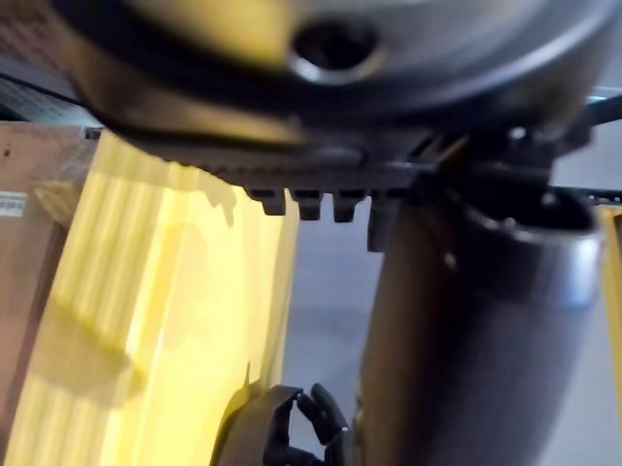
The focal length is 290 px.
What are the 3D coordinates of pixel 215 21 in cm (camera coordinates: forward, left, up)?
(3.8, 1.4, 3.0)

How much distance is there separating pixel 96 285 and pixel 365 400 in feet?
0.448

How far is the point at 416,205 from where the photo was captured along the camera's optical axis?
0.189 ft

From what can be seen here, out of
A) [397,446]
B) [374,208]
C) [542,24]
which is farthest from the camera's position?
[374,208]

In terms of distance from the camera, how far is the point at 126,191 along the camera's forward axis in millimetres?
143

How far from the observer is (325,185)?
0.232ft

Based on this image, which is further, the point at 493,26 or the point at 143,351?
the point at 143,351

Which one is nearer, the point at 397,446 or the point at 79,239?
the point at 397,446

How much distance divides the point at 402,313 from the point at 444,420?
20 mm

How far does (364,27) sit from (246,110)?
0.020 meters

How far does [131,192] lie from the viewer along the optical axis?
143mm

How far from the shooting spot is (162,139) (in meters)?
0.049

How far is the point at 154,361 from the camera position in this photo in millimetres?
142

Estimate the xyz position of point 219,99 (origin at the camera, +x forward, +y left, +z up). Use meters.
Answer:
(0.043, 0.016, 0.023)

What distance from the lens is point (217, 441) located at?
0.247 m

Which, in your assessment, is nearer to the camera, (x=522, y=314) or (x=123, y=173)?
(x=522, y=314)

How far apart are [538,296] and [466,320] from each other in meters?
0.011

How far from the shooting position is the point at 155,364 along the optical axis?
5.61 inches

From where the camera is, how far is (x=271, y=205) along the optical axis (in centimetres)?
12.8

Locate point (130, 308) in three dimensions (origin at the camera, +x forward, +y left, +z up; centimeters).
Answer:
(13.6, 9.1, -2.7)

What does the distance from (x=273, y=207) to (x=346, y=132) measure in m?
0.088

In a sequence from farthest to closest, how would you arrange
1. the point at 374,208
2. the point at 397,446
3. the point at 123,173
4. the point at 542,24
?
the point at 123,173 > the point at 374,208 > the point at 397,446 > the point at 542,24

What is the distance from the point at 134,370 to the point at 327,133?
14.5 cm
